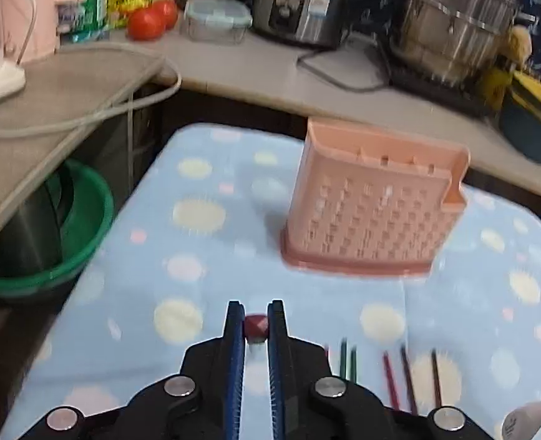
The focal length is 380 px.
Which is at a greater distance from the camera, the spot at (295, 2) or the spot at (468, 385)?
a: the spot at (468, 385) b: the spot at (295, 2)
b
Which is at a greater distance from the camera, the spot at (146, 314) or the spot at (218, 110)?
a: the spot at (218, 110) b: the spot at (146, 314)
a
Which is at a greater distance from the camera, the spot at (349, 344) or the spot at (450, 135)?
a: the spot at (349, 344) b: the spot at (450, 135)
b
Is the spot at (394, 169) less than 20 inches away from where the picture was taken?
a: Yes b: No
a
How far is the spot at (295, 2) from the spot at (218, 110)?
a: 6 inches b: 9 inches c: 13 inches
c
Kindly provide the distance between the spot at (349, 344) and the spot at (394, 169).
a: 7 inches b: 3 inches c: 2 inches
a
